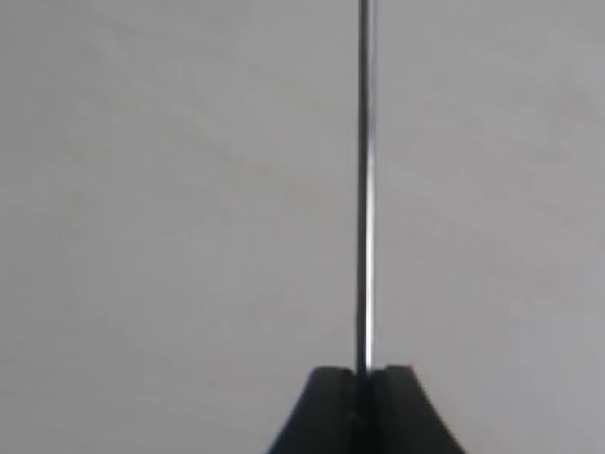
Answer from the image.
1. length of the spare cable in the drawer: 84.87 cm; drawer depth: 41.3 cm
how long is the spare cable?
the spare cable is 84.87 cm long.
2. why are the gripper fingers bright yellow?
they aren't, they're black
3. What distance is the thin grey metal skewer seen at (x=366, y=146) from the camera at?
~28.7 cm
4. How far back from the lens is the spot at (x=436, y=65)?
~28.8 cm
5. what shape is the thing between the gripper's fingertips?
long, thin and straight
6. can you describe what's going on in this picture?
a thin, shiny metal rod runs straight down from the top of the view to a pair of dark gripper fingers at the bottom. behind it is a plain, pale grey surface with nothing else clearly on it. the picture is a bit blurry.
